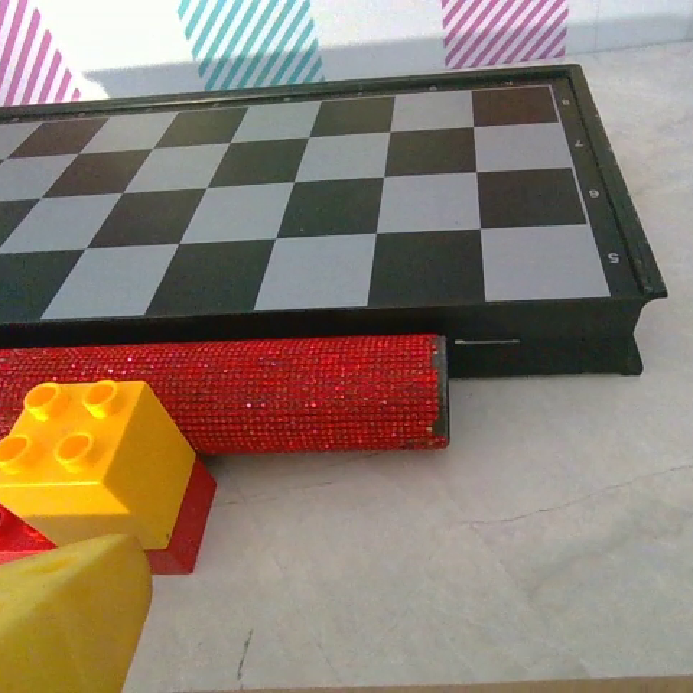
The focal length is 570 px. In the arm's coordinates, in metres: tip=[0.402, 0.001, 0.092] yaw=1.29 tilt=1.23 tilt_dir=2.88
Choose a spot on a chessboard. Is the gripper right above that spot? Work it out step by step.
Chessboard: at (298, 188)
Where the gripper would land: (448, 688)
Error right in the image ≈ -0.056 m
Error up in the image ≈ 0.181 m
Image right, in the arm's axes = (cos(yaw), sin(yaw)) = (cos(1.29), sin(1.29)) = (0.277, 0.961)
Image up, in the arm's axes = (-sin(yaw), cos(yaw)) = (-0.961, 0.277)
Move = error right × image right + error up × image up = -0.056 × (0.277, 0.961) + 0.181 × (-0.961, 0.277) = (-0.189, -0.004) m
Goal = tip + move = (0.402, 0.001) + (-0.189, -0.004) = (0.213, -0.003) m
Distance to move = √((-0.189)² + (-0.004)²) = 0.189 m
Lined up (within 0.02 m)? 0.189 ≥ 0.02, so no
